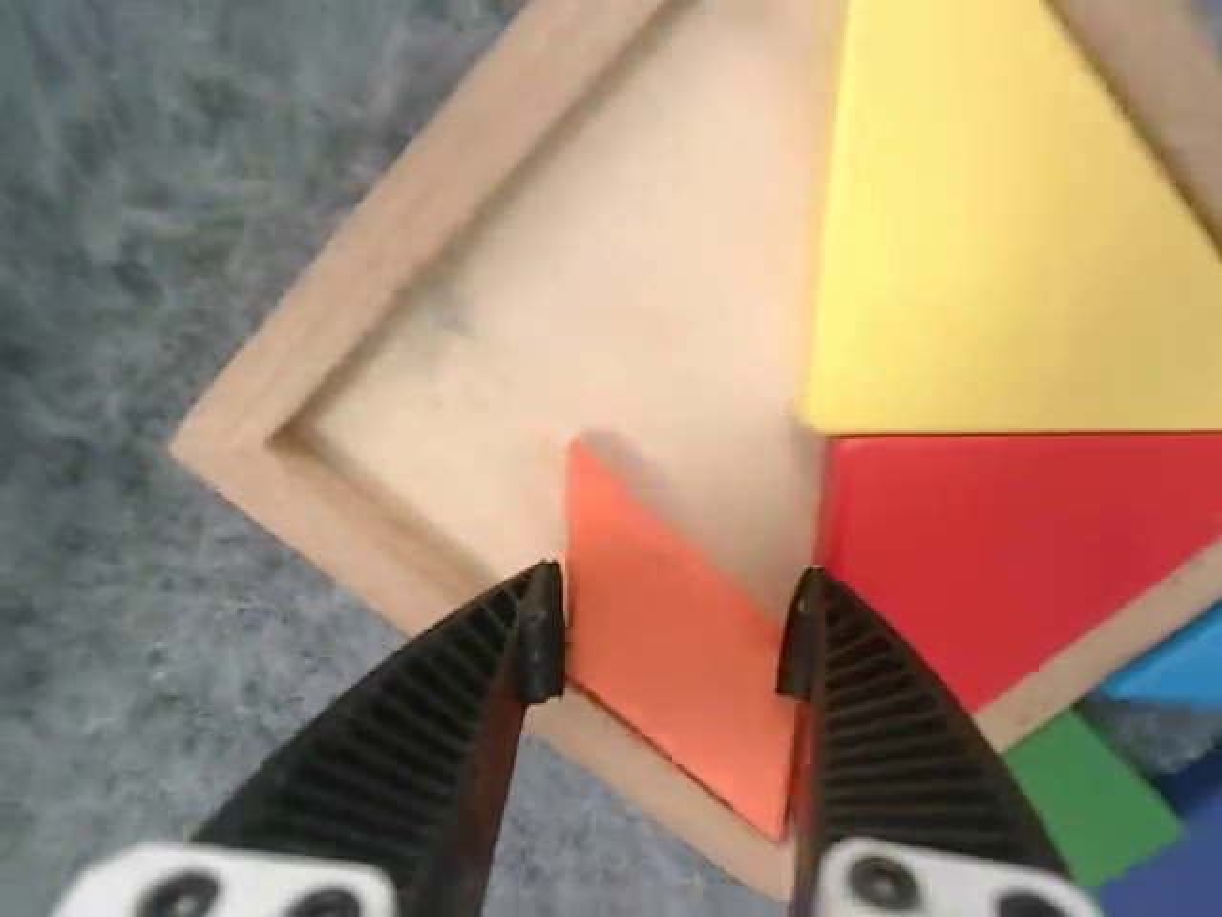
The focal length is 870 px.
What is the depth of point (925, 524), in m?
0.121
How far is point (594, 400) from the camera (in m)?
0.122
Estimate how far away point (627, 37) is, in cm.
10.2
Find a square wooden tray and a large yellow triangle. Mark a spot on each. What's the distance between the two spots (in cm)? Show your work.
Square wooden tray: pixel (579, 256), depth ≈ 11.4 cm
Large yellow triangle: pixel (1020, 277), depth ≈ 11.0 cm
Gap across the image ≈ 5.6 cm
Depth gap = 11.4 - 11.0 = 0.4 cm
Total distance = √(gap across the image² + depth gap²) = √(5.6² + 0.4²) = 5.6 cm
